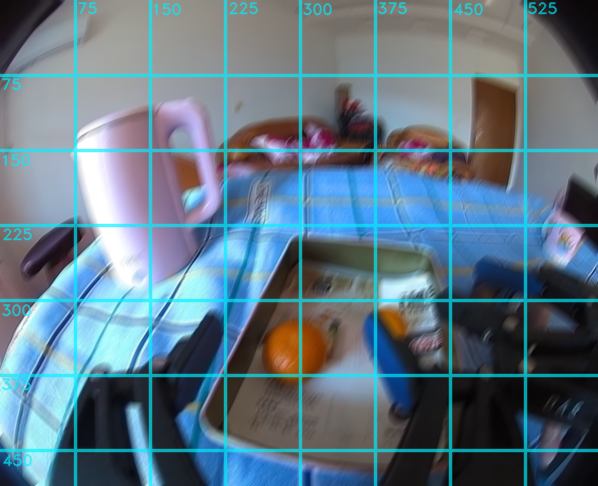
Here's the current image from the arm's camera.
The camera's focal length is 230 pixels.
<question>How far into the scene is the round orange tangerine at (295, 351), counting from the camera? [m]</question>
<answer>0.139 m or so.</answer>
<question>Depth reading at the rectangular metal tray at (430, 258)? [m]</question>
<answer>0.197 m from the camera.</answer>
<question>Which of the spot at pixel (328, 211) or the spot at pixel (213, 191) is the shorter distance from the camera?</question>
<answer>I'd say the spot at pixel (213, 191).</answer>
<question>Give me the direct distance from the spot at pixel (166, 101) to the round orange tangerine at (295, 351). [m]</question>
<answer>Straight line: 2.395 m.</answer>
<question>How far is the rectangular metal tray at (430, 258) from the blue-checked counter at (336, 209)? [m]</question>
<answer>That's roughly 0.181 m.</answer>
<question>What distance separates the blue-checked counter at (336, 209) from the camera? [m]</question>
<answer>0.348 m, roughly.</answer>
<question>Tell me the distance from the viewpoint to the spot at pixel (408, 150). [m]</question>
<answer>About 2.730 m from the camera.</answer>
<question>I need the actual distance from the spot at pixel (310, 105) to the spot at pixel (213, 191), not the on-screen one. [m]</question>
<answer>Close to 3.691 m.</answer>
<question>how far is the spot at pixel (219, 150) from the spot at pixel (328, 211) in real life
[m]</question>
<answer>Best guess: 2.295 m.</answer>
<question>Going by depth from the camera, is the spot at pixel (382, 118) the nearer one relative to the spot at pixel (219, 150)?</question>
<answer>No.</answer>
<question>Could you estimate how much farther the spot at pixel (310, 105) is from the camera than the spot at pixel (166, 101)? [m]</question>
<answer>About 1.557 m.</answer>
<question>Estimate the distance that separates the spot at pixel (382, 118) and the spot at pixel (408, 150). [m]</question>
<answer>Estimated: 1.181 m.</answer>
